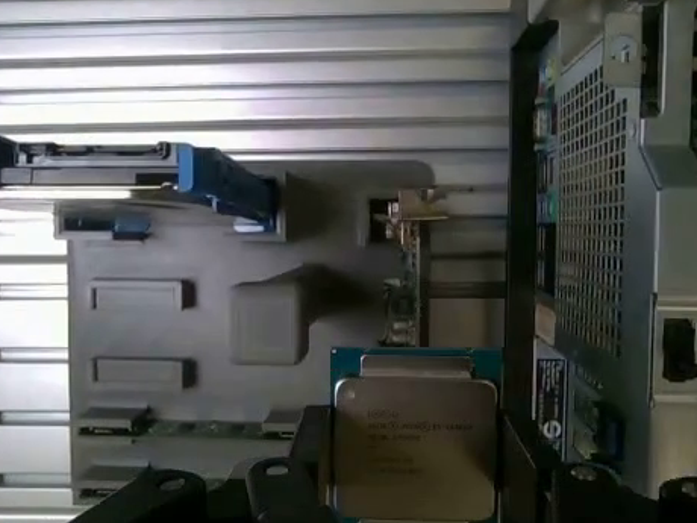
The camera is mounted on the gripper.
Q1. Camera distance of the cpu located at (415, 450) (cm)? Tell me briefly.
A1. About 14.2 centimetres.

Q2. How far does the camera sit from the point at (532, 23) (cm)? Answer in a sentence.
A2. The point at (532, 23) sits about 28.7 centimetres away.

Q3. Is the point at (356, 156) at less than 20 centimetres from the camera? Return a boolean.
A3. False

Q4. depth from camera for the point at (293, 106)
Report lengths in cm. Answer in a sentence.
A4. It's about 35.4 centimetres away.

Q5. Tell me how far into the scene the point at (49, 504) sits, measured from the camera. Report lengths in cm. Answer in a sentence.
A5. It's roughly 37.4 centimetres from the lens.

